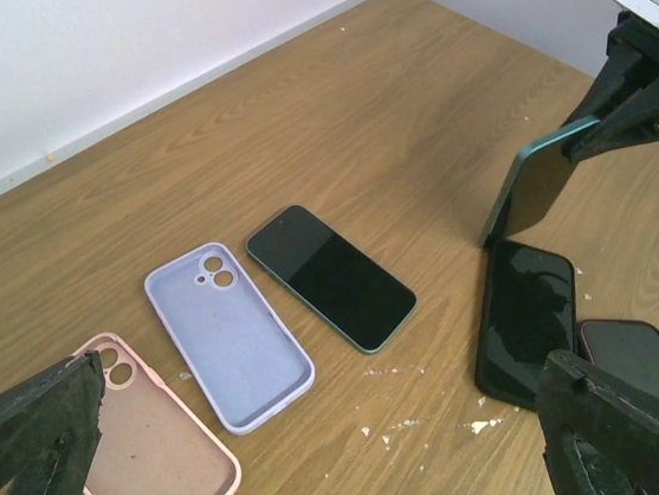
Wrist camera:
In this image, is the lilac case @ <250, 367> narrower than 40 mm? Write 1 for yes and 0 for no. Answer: 0
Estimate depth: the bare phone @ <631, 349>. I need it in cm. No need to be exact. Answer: Approximately 37 cm.
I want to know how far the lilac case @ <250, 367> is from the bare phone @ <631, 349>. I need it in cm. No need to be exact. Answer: About 31 cm, straight-line.
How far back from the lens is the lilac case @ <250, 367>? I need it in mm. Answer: Roughly 347 mm from the viewpoint.
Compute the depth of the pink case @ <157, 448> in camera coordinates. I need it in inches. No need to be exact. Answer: 12 in, roughly.
